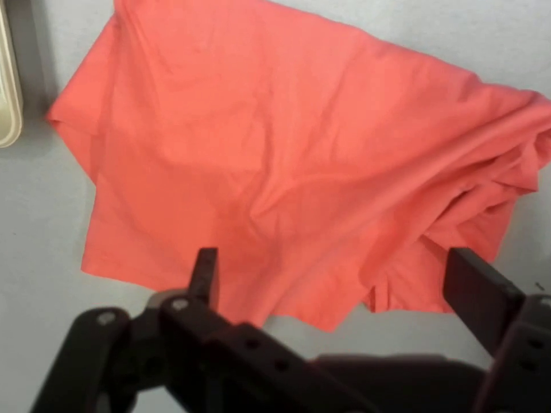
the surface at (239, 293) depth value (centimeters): 40.9
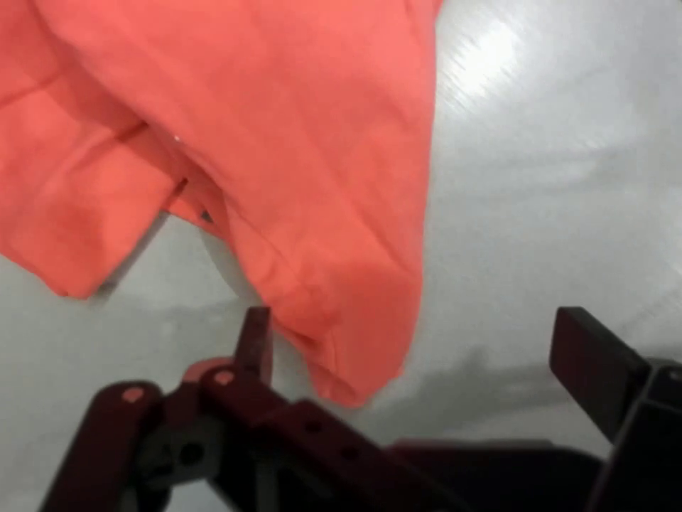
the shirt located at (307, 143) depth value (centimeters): 24.2
